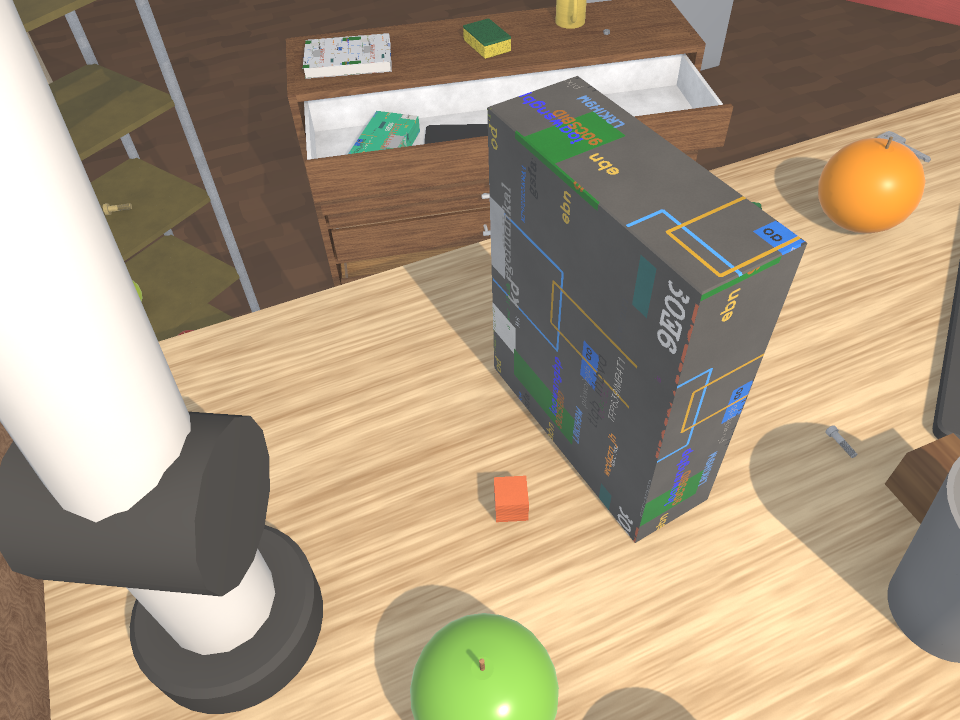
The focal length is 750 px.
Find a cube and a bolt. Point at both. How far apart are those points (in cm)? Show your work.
Cube: pixel (511, 499), depth ≈ 47.3 cm
Bolt: pixel (840, 440), depth ≈ 51.2 cm
Difference across the image ≈ 23.0 cm
Depth difference = 51.2 − 47.3 = 3.9 cm
Total distance = √(difference across the image² + depth difference²) = √(23.0² + 3.9²) = 23.3 cm
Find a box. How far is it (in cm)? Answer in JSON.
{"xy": [627, 296], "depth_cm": 35.8}
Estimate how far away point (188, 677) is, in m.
0.39
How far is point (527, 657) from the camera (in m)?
0.37
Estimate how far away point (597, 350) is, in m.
0.41
